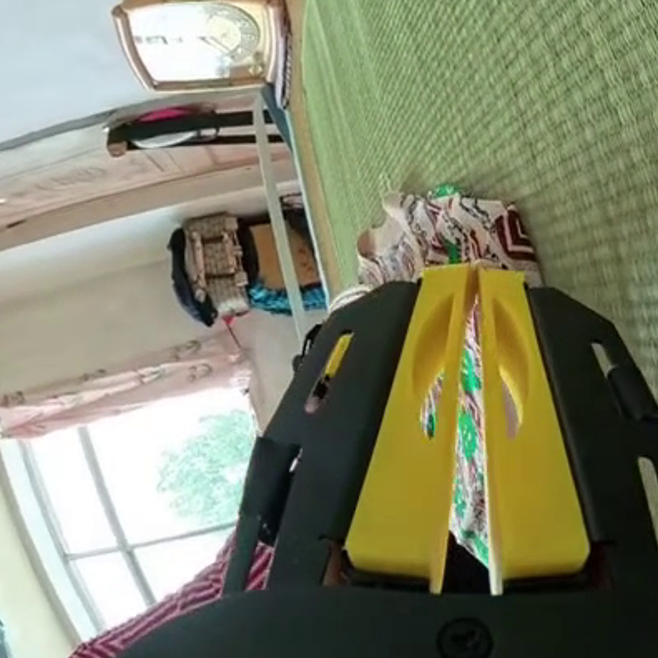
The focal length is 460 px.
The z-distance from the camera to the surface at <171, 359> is 2.74 m.
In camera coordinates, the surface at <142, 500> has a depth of 2.94 m.
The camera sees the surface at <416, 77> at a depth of 0.26 m.
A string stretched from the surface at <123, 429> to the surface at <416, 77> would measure 3.10 m.
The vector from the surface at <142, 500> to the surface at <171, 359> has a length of 1.02 m.
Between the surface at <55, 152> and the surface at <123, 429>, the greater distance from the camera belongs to the surface at <123, 429>.
